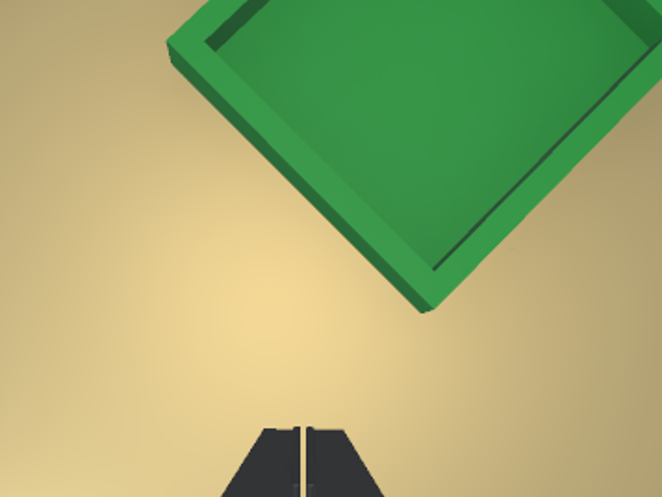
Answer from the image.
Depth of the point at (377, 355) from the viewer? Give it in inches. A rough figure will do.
11 in.

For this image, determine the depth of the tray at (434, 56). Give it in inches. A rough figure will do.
11 in.

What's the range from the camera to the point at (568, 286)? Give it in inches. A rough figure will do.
11 in.

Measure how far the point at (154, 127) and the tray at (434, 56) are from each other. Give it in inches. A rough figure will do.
3 in.

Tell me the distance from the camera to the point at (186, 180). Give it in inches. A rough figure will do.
11 in.

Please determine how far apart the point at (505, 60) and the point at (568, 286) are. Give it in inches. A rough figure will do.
3 in.

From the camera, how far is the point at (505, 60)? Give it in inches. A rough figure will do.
11 in.

